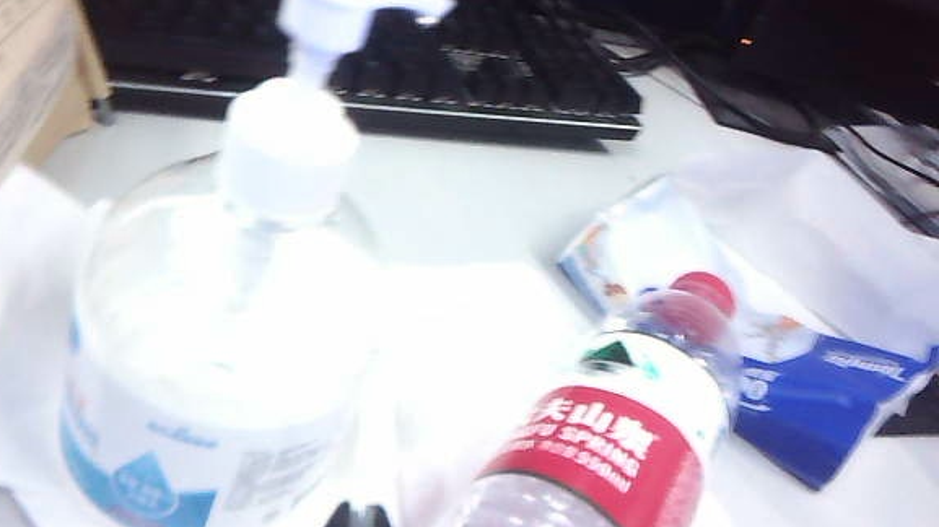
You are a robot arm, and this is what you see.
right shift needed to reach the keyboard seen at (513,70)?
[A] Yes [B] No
[A] Yes
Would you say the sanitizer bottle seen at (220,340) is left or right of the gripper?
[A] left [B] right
[A] left
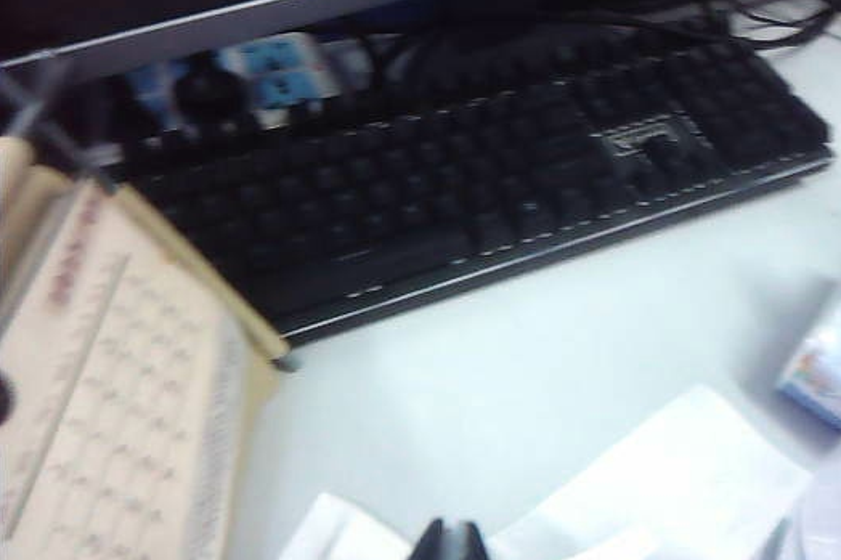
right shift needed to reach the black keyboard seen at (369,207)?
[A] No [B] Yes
[A] No
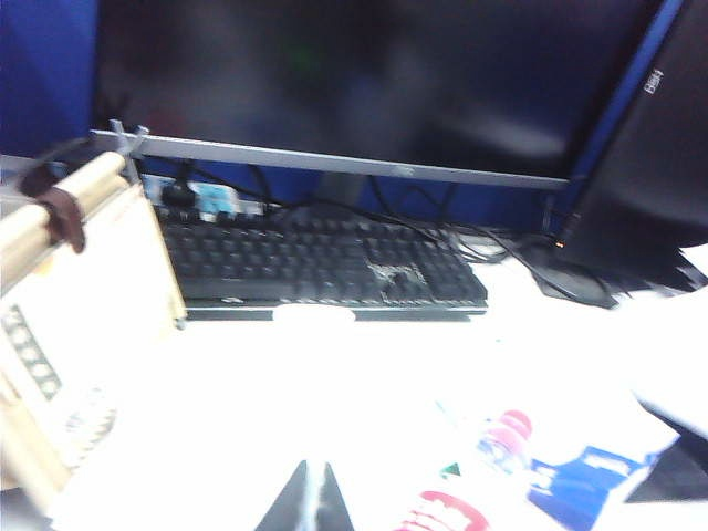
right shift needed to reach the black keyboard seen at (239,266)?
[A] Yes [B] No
[B] No
